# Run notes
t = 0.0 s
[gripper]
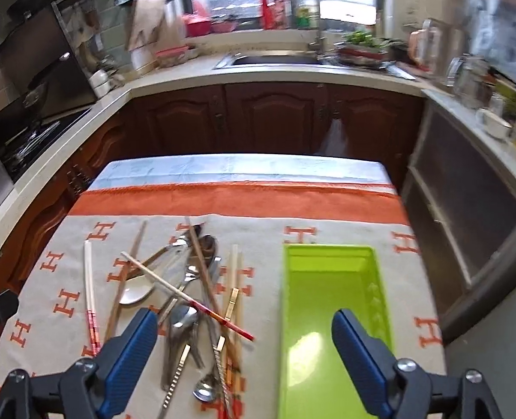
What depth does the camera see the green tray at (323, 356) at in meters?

About 0.253m

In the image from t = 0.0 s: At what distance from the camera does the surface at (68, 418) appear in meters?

About 0.039m

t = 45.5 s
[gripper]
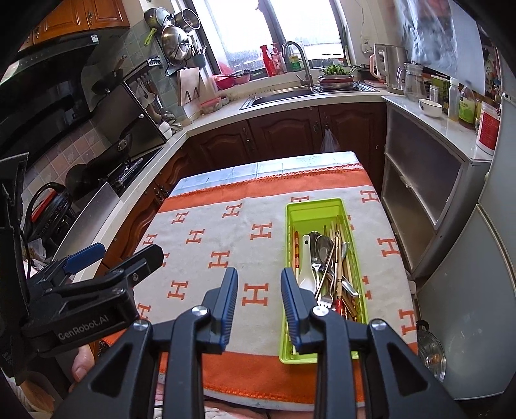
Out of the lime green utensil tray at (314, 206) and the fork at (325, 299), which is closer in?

The fork

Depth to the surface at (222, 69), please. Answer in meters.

About 1.228m

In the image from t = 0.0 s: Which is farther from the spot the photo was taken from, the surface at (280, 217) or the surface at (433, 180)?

The surface at (433, 180)

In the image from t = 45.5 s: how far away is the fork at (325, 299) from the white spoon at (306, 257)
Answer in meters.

About 0.083m

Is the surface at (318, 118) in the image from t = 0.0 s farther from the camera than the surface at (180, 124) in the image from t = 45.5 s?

No

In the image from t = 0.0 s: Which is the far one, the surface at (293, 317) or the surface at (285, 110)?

The surface at (285, 110)

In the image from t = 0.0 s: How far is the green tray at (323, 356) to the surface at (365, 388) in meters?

About 0.209m

